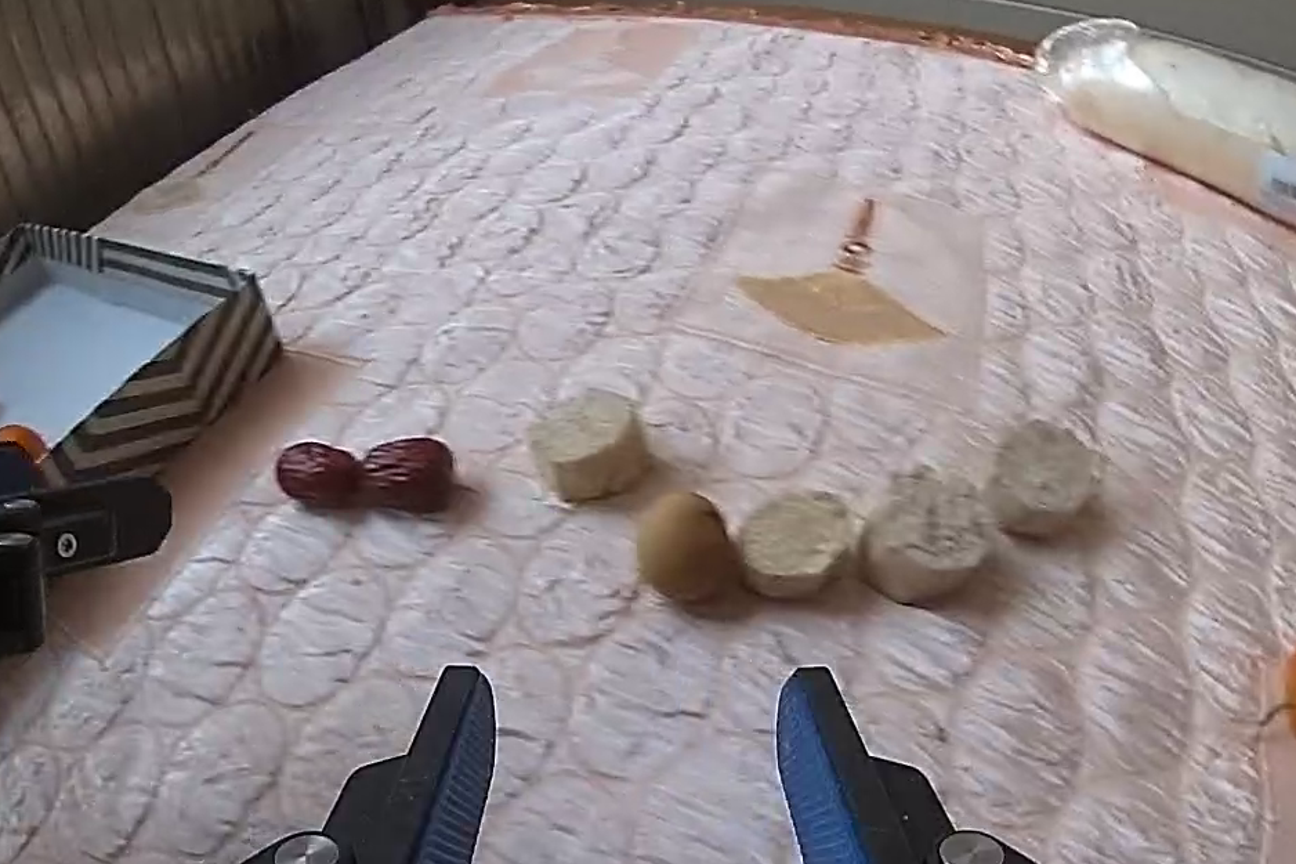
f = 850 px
- What should the robot do to move the dates @ [379, 474] to where the brown fruit @ [683, 548] is? Give the distances along the camera's left/right, up/down and forward/back. Give it in cm.
= right: 8.1, down: 1.7, back: 3.3
- Can you confirm whether the brown fruit @ [683, 548] is wider than 4 centimetres?
= no
